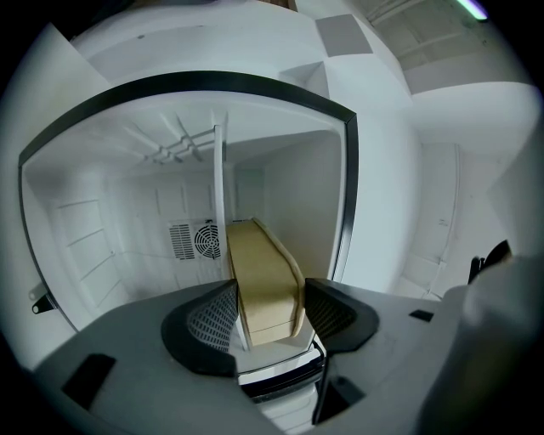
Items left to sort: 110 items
camera to the point located at <263, 279> distance pls
Roughly is fine.
9 cm

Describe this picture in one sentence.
A gripper with two dark, ridged fingers is at a long yellowish-tan object beside a thin upright divider inside a white compartment with a dark rim.

Depth reading at pixel <232, 100>? Roughly is fine.
7 cm

I want to know how far pixel <303, 110> is from the camera. Roughly is fine.
9 cm

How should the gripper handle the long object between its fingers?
Hold it gently by its sides and move it slowly so it doesn't bump the divider.

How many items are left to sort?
110 items

